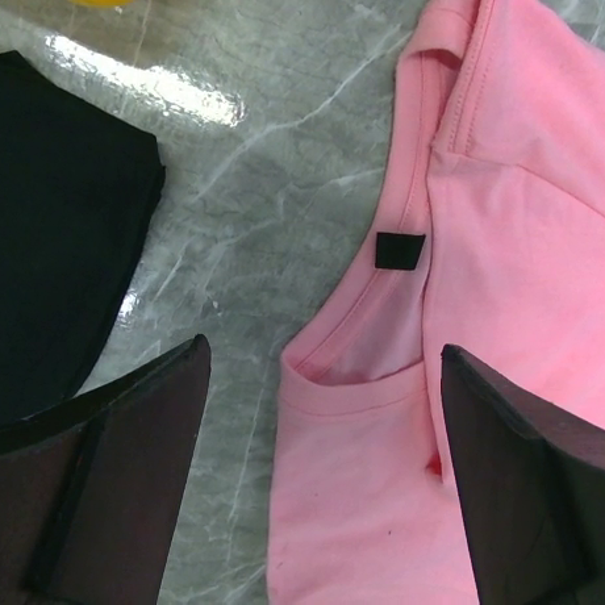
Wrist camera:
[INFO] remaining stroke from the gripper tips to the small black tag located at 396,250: 7.6 centimeters
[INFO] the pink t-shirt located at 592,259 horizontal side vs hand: Right
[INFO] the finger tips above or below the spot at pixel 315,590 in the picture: Above
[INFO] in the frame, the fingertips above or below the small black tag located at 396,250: Below
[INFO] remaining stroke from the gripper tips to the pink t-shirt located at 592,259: 9.5 centimeters
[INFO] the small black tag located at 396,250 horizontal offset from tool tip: Right by 2.8 centimeters
